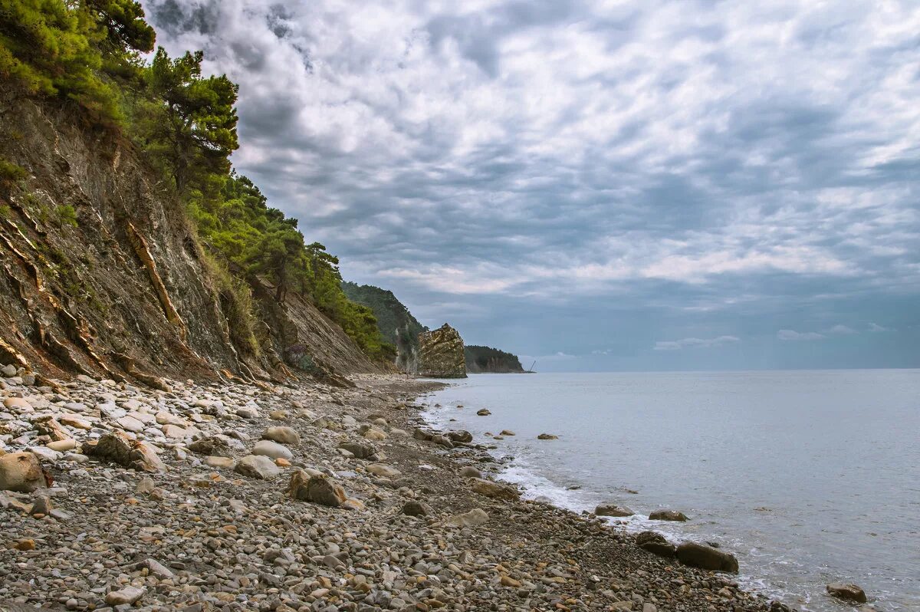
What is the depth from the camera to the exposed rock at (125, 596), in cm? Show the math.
Edge pixels: (105, 597), (143, 594)
Physical size parallel to the image plane ~ 32.3 cm
Apparent size = sqrt((143 - 105)**2 + (597 - 594)**2) = 38 px
Focal length ~ 520 px
Depth = focal length * physical size / apparent size = 520 * 32.3 / 38 = 442.0 cm
